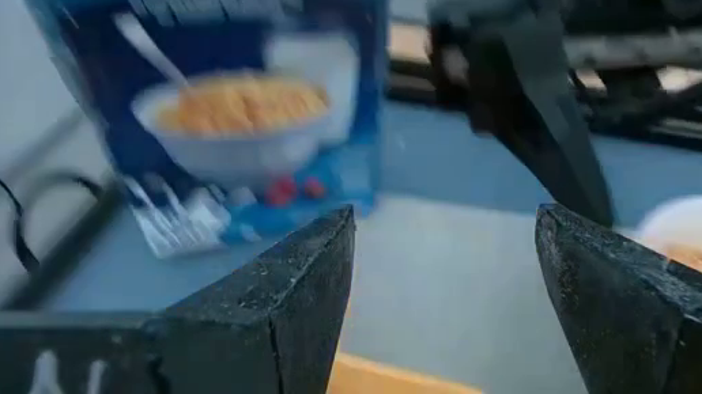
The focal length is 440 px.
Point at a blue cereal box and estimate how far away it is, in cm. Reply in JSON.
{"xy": [207, 4], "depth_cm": 26.3}
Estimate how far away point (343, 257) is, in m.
0.09
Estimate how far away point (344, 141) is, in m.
0.35
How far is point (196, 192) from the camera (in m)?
0.34
